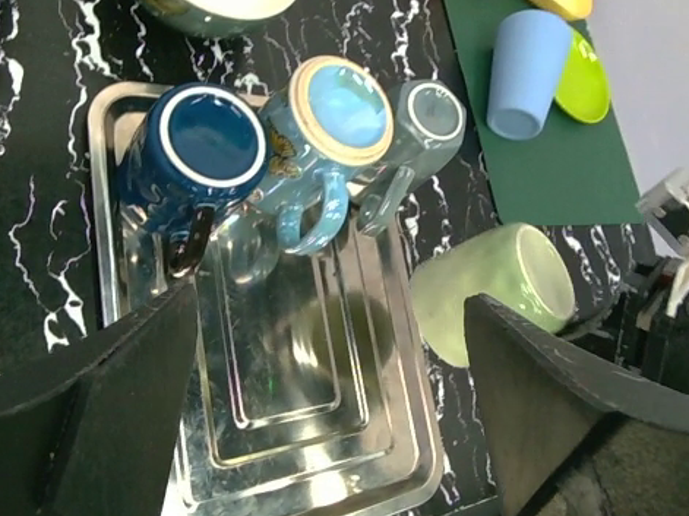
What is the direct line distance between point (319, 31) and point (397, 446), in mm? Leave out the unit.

389

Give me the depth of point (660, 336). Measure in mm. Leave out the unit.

321

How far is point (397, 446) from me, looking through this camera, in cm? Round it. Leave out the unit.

47

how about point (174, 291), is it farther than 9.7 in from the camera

no

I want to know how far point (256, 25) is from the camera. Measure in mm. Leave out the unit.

429

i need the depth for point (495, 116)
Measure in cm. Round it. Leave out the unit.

62

